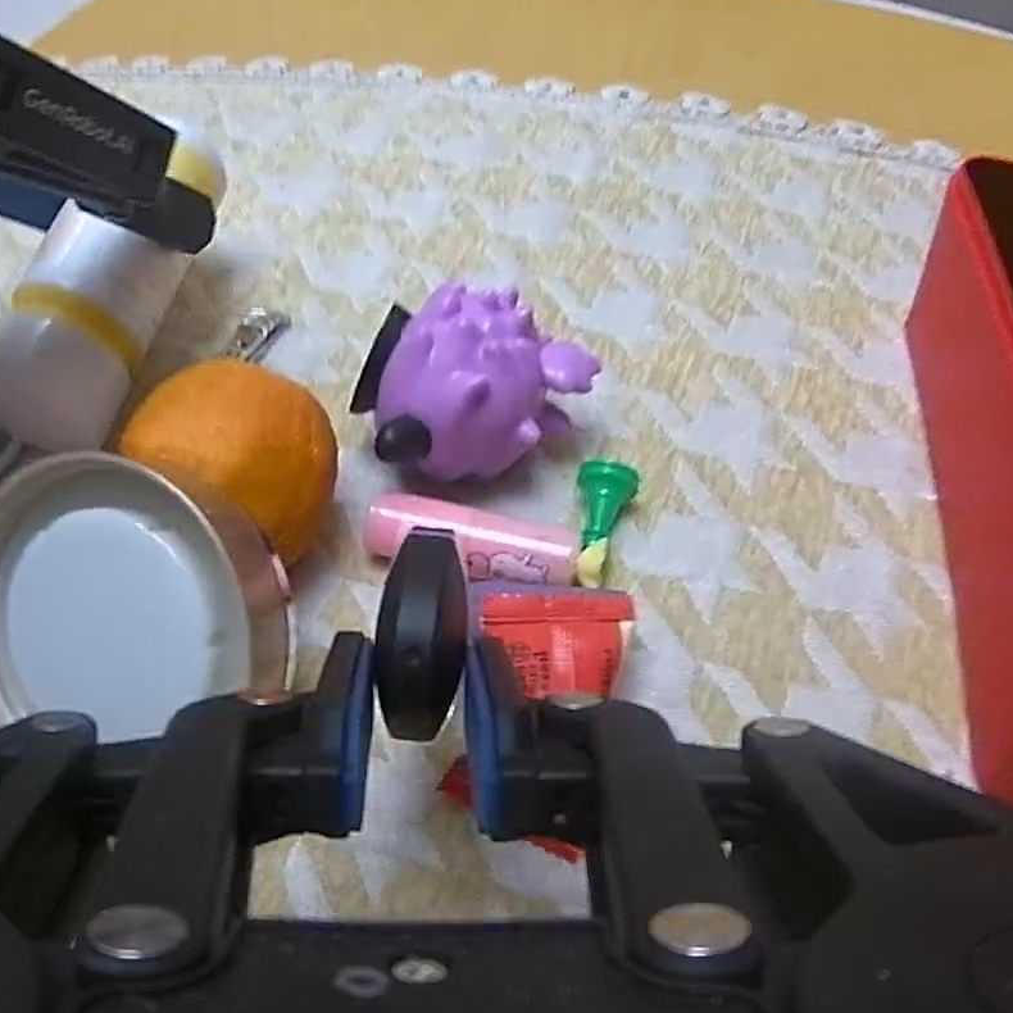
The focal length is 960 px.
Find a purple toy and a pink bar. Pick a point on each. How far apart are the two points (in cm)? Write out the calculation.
Purple toy: pixel (459, 377), depth ≈ 23.0 cm
Pink bar: pixel (495, 545), depth ≈ 22.8 cm
Difference across the image ≈ 4.1 cm
Depth difference = 23.0 - 22.8 = 0.2 cm
Total distance = √(difference across the image² + depth difference²) = √(4.1² + 0.2²) = 4.1 cm
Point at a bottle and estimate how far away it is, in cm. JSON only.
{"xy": [90, 303], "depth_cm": 25.0}
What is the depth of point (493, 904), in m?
0.18
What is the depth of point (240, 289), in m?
0.33
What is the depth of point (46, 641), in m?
0.19
